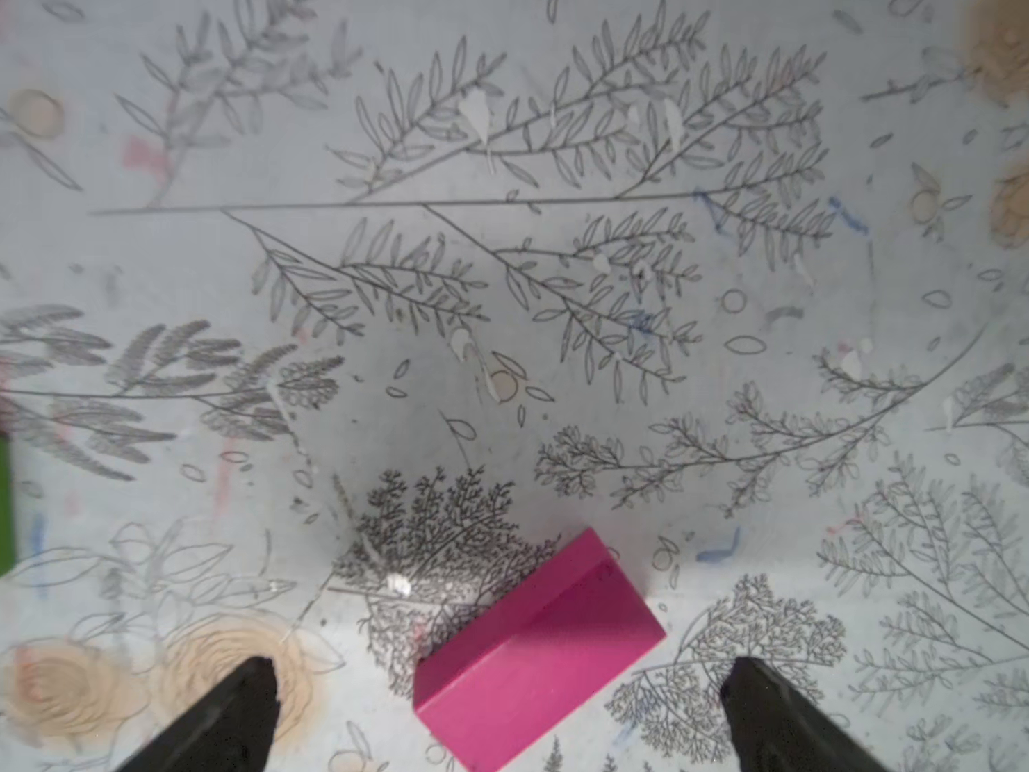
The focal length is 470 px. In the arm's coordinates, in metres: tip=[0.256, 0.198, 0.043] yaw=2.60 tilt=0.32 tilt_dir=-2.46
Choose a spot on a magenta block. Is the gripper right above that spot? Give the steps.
Magenta block: at (571, 627)
Where the gripper would land: (494, 620)
Offset right in the picture ≈ 0.019 m
Offset up in the picture ≈ 0.000 m
Picture right, in the arm's axes = (cos(yaw), sin(yaw)) = (cos(2.60), sin(2.60)) = (-0.857, 0.516)
Picture up, in the arm's axes = (-sin(yaw), cos(yaw)) = (-0.516, -0.857)
Move = offset right · picture right + offset up · picture up = 0.019 · (-0.857, 0.516) + 0.000 · (-0.516, -0.857) = (-0.016, 0.010) m
Target = tip + move = (0.256, 0.198) + (-0.016, 0.010) = (0.240, 0.208) m
Distance to move = √((-0.016)² + 0.010²) = 0.019 m
Lined up (within 0.02 m)? 0.019 < 0.02, so yes
